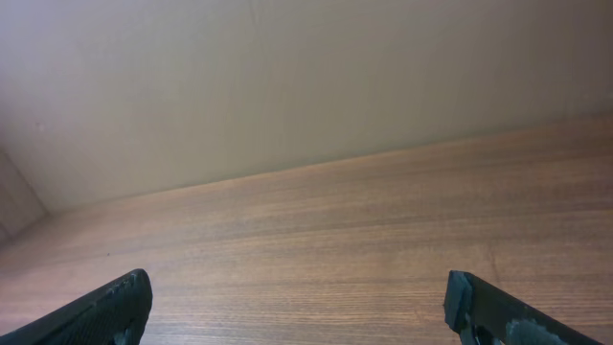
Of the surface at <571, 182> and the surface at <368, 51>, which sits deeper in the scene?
the surface at <368, 51>
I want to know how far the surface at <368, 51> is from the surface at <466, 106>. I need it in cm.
20.3 cm
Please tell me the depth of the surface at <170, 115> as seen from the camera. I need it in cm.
69.1 cm
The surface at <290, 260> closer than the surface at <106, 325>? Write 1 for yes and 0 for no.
0
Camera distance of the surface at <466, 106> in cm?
55.4 cm
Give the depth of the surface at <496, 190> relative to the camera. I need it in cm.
40.9 cm
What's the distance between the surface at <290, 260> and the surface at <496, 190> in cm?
28.7 cm
